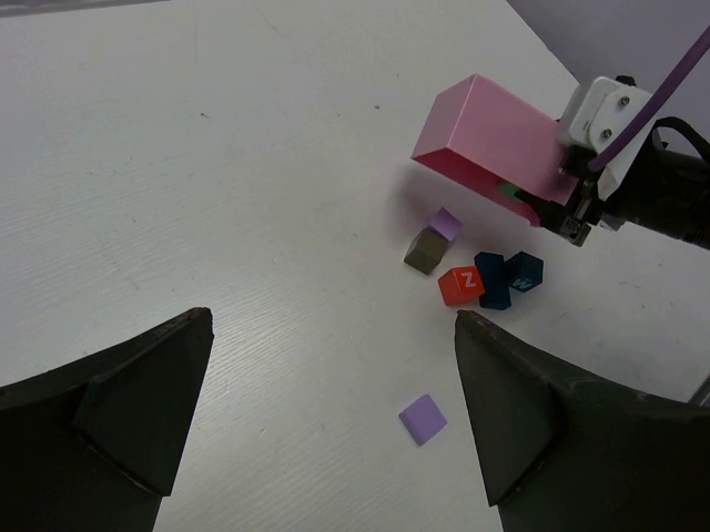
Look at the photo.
Q: To come at the green block located at (425, 254) from its side facing the gripper, should you approach it from its left or right, in the camera's view?
A: Left.
Q: If the gripper closed right now aiming at the purple block located at (423, 418), on which side of the gripper, from the camera's view, would the purple block located at (423, 418) be left behind, right or left?
A: Right.
Q: Once the picture is rotated 180 degrees, which would have the larger top-origin y pixel value, the purple block located at (423, 418) or the red block located at (459, 285)?
A: The red block.
